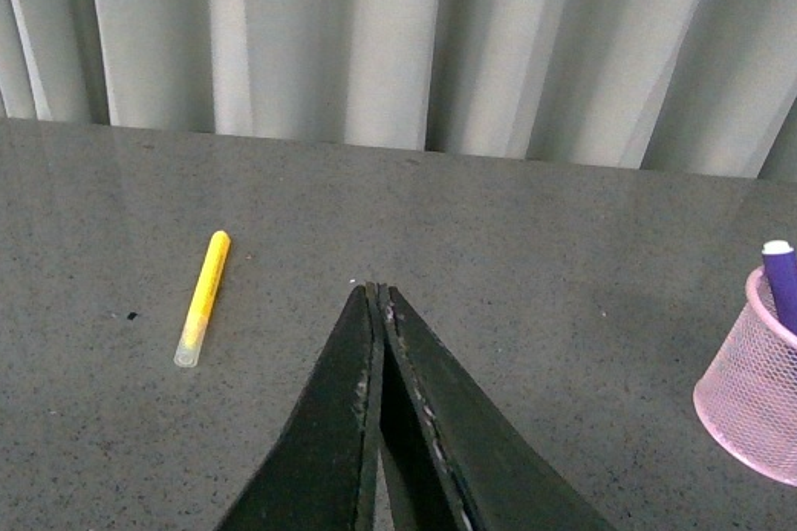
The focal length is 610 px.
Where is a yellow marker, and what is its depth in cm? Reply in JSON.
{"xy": [185, 355], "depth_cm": 39.9}
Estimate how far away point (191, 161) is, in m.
0.628
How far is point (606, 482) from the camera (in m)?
0.341
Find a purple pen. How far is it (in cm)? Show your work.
Pixel: (780, 270)
Opposite edges: (775, 241), (796, 334)
Apparent size = √((796 − 775)² + (334 − 241)²) = 95 px
Real size ≈ 5.1 cm
Depth = focal length × real size / apparent size = 610 × 5.1 / 95 = 32.7 cm
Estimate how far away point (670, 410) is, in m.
0.385
